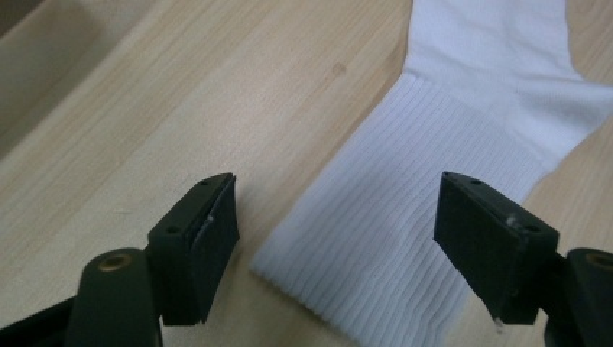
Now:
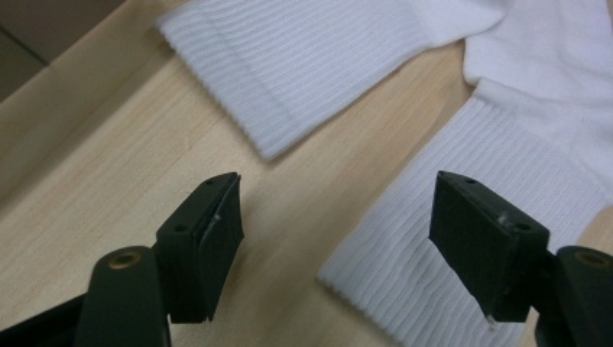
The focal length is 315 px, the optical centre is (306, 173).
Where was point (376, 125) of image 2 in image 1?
[308, 104]
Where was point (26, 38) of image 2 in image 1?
out of view
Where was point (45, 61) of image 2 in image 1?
out of view
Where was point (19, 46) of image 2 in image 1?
out of view
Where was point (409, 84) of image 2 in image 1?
[342, 61]
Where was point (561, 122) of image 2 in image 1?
[496, 93]
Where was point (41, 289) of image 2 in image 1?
out of view
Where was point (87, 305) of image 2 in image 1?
on the gripper
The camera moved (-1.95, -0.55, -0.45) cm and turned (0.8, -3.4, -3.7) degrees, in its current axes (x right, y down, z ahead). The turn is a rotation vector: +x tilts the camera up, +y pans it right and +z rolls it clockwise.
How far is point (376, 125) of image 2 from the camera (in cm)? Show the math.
In image 1: (308, 104)
Lens distortion: small
Corrected for the turn = (308, 104) rotated by (-0.8, 3.4, 3.7) degrees = (331, 109)
Shift in x = 331 - 376 = -45 px
Pixels from centre = 331 - 306 = 25 px
Depth = (focal length * move right - pixels from centre * move ahead) / shift = (315 * (-1.95) - 25 * (-0.45)) / (-45) = (-614.25 - (-11.25)) / (-45) = -603 / (-45) = 13.4 cm
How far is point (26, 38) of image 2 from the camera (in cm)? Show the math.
In image 1: out of view, so can't triangulate
Depth by eye: about 10.6 cm
